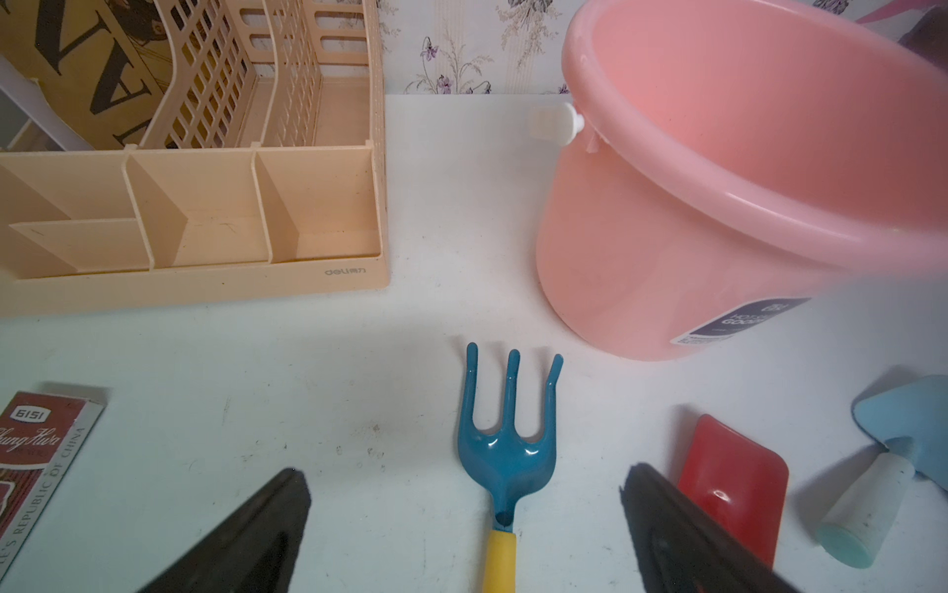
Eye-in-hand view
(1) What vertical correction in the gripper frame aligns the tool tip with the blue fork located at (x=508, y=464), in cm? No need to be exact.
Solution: 11 cm down
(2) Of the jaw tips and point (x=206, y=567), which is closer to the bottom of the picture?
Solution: Point (x=206, y=567)
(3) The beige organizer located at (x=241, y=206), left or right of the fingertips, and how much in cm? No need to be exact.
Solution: 19 cm to the left
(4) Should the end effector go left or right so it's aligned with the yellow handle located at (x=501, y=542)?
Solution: Right
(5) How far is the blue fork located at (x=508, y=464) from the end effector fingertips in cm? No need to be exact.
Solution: 15 cm
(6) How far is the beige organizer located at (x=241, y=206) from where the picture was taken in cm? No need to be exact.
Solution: 27 cm
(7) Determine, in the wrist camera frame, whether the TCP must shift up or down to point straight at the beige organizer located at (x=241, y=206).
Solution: Up
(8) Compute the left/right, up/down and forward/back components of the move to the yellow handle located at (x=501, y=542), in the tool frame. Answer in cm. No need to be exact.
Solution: 2 cm to the right, 13 cm down, 5 cm forward
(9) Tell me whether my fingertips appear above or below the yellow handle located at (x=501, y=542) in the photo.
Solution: Above
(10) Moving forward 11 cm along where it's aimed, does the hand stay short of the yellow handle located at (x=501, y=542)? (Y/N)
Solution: N
